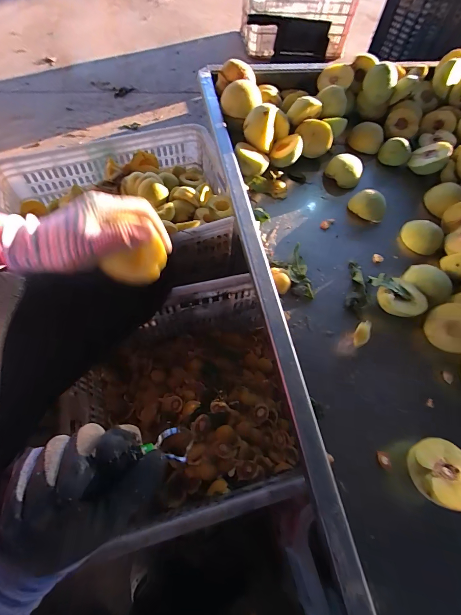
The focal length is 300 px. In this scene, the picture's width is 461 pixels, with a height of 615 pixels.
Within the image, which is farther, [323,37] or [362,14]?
[362,14]

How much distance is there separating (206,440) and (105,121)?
4.164ft

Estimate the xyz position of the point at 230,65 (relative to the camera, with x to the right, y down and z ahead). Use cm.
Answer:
(0.0, -43.1, 54.0)

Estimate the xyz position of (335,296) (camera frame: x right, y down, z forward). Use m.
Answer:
(0.145, -0.015, 0.421)

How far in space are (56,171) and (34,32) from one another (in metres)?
1.386

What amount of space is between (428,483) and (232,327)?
471 mm

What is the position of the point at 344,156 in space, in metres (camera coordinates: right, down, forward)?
(0.195, -0.258, 0.517)

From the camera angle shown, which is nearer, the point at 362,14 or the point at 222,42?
the point at 222,42

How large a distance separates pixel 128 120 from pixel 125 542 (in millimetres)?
1369

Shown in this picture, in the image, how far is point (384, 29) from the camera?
1.003 meters

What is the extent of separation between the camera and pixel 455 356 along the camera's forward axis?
0.384 m

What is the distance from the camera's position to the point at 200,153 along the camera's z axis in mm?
844

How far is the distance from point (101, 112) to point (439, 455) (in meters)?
1.531

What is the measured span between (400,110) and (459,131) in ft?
0.371

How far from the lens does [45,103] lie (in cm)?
126.0

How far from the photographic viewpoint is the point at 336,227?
48.1 centimetres

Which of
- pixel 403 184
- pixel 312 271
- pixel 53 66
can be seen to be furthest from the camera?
pixel 53 66

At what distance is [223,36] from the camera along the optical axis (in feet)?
5.055

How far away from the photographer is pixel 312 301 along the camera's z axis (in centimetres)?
41.4

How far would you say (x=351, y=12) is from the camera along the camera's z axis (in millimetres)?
1388

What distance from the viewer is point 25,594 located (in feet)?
0.656

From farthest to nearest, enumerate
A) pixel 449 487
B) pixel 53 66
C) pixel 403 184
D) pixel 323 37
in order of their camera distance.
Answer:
pixel 53 66
pixel 323 37
pixel 403 184
pixel 449 487
